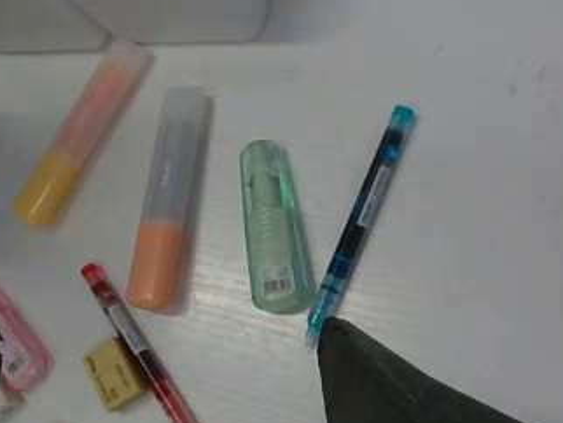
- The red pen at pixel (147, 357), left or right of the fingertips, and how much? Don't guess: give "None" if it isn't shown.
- left 1.3 centimetres
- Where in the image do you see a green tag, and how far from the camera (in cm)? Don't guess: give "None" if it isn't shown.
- None
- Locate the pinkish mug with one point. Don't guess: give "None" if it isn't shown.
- None
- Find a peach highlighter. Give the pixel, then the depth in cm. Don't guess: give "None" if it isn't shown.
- (168, 200), 34.7 centimetres
